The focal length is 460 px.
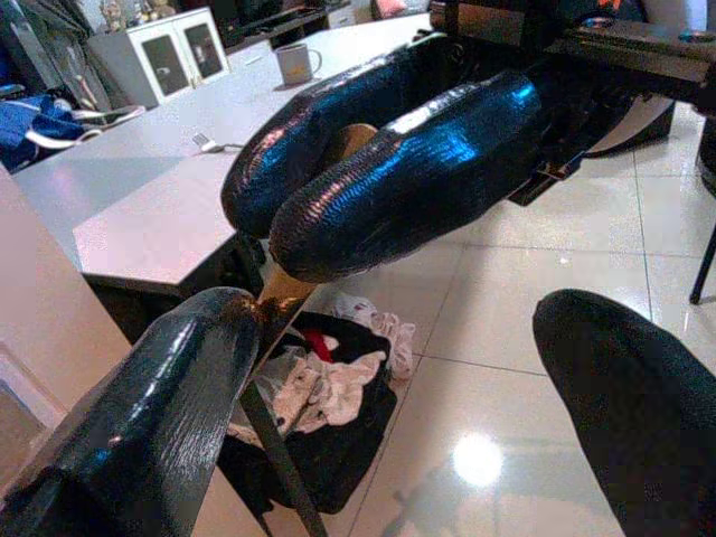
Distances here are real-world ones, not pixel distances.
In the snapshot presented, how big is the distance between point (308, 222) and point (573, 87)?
7.6 centimetres

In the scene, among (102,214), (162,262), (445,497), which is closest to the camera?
(162,262)

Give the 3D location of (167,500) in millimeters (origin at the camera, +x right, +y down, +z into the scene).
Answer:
(-27, 33, 63)

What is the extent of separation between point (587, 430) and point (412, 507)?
957 mm

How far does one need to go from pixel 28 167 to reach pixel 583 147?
1203 millimetres

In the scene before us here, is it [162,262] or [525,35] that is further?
[162,262]

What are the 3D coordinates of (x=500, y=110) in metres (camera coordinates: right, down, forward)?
(0.029, -0.032, 0.094)

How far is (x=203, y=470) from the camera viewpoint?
75 mm

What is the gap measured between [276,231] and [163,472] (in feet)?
0.143

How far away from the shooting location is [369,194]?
0.083 meters

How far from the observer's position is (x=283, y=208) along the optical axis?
0.086 metres

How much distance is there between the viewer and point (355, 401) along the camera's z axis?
913 millimetres

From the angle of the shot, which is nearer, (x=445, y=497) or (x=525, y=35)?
(x=525, y=35)

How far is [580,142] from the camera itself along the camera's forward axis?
115mm

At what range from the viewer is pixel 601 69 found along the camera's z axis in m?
0.102

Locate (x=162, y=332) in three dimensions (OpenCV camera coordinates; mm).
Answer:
(-32, 11, 74)

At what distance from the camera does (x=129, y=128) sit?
1052 mm

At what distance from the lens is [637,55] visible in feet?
0.308

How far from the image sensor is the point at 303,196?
0.275 feet

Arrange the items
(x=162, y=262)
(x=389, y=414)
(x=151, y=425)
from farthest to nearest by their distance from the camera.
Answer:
(x=389, y=414) → (x=162, y=262) → (x=151, y=425)

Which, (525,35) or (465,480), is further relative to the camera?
(465,480)

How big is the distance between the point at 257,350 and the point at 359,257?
34mm
